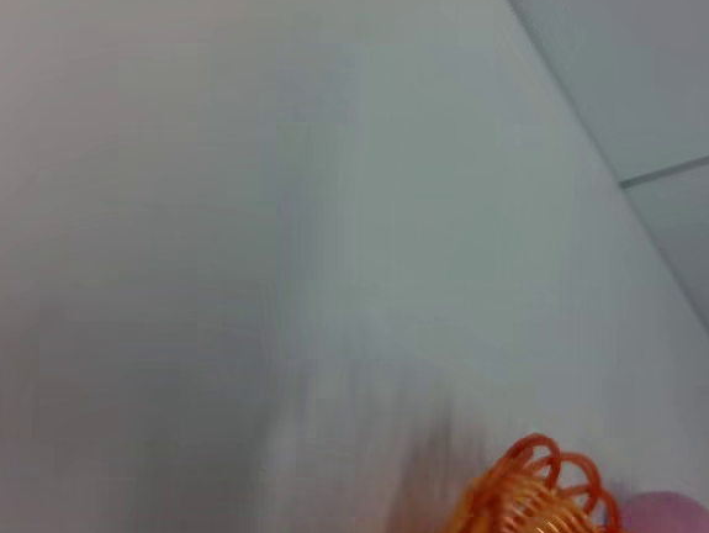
(1) Would you say pixel (512, 106) or the peach located at (677, 523) is farther from the camera?
Solution: pixel (512, 106)
(2) What's nearer the camera in this picture, pixel (641, 136) or pixel (509, 273)?
Solution: pixel (509, 273)
(3) Range to pixel (428, 520) in inches?
Solution: ~11.0 inches
(4) What's the camera depth reading for pixel (328, 237) in inches?
Solution: ~10.7 inches
